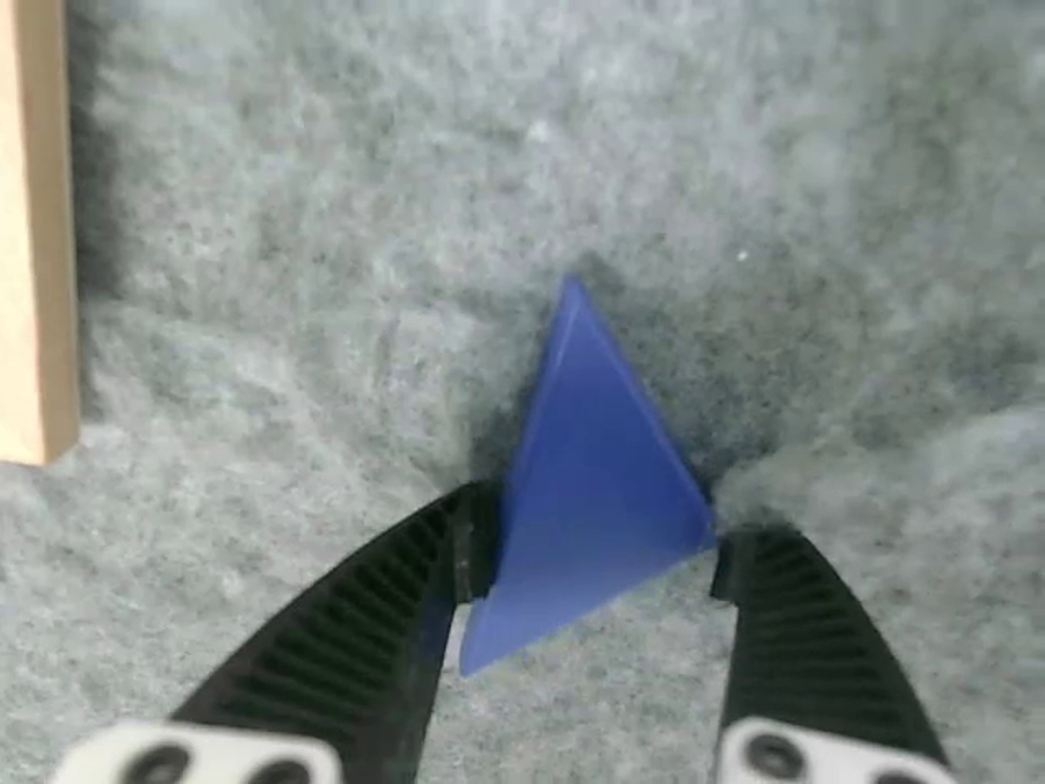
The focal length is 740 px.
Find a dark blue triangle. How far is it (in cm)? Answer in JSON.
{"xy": [588, 459], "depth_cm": 10.7}
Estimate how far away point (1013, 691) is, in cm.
13.1
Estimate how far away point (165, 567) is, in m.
0.128
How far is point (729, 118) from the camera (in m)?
0.093
